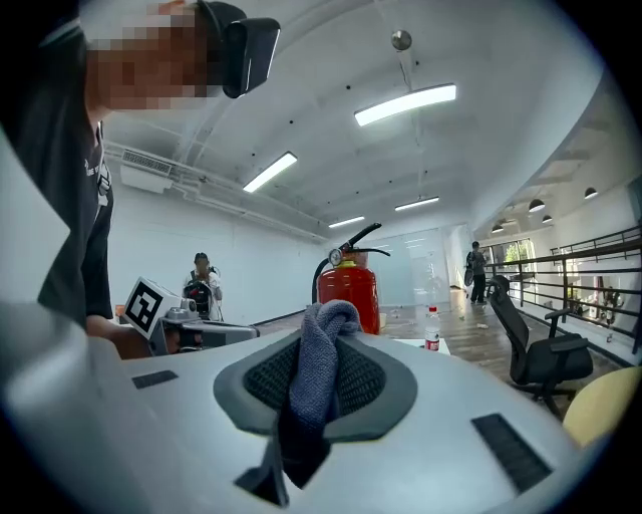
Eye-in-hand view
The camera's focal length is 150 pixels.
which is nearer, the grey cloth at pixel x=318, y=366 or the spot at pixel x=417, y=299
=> the grey cloth at pixel x=318, y=366
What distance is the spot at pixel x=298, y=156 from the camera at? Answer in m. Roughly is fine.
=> approximately 2.9m
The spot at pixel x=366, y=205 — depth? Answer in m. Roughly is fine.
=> approximately 5.2m
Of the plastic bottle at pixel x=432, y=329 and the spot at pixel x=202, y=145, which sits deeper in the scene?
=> the spot at pixel x=202, y=145
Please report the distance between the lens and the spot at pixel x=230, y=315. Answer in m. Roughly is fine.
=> approximately 3.1m
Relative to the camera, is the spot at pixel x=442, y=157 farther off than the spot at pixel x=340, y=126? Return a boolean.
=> true
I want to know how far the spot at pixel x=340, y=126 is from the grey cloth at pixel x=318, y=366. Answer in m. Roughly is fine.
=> approximately 3.3m
